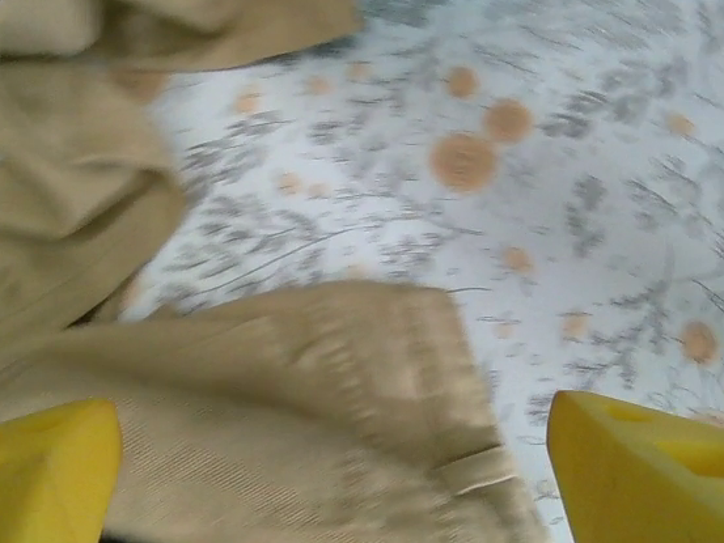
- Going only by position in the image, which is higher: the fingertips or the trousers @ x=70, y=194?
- The trousers @ x=70, y=194
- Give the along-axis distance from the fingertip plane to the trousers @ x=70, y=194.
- 19.6 cm
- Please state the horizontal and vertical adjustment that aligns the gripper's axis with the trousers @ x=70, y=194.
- Left 14.4 cm, down 3.3 cm
